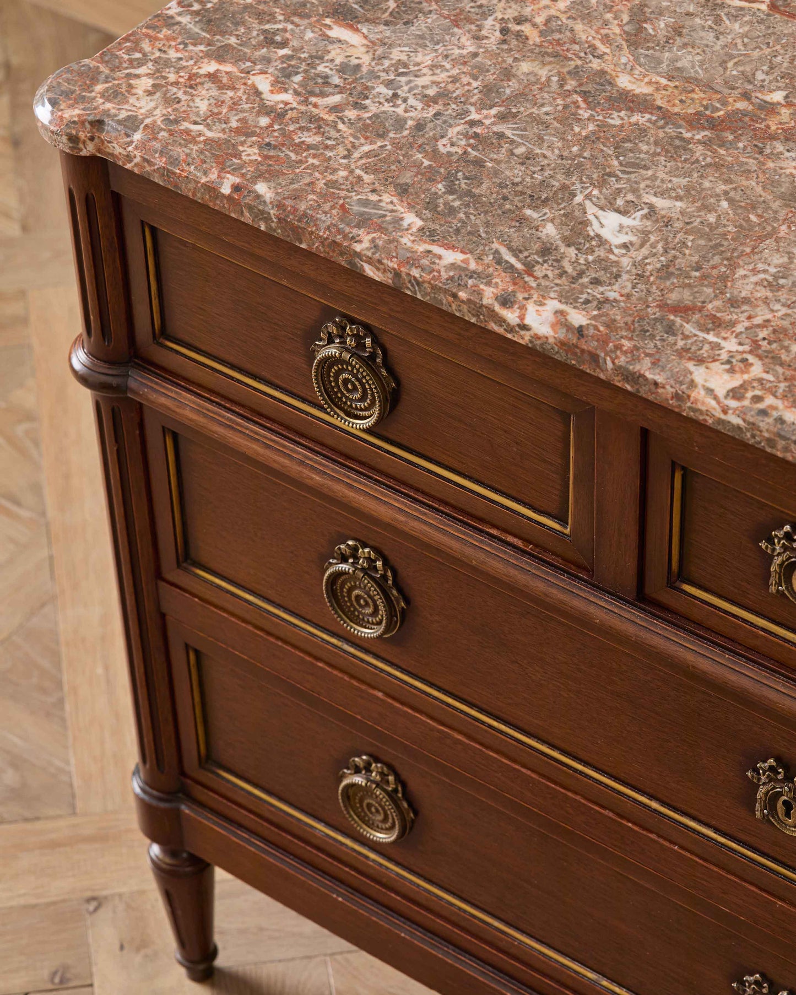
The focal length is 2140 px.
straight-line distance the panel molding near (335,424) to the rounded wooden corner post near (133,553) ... 1 ft
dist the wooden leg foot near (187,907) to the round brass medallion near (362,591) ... 2 ft
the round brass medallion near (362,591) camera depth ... 5 ft
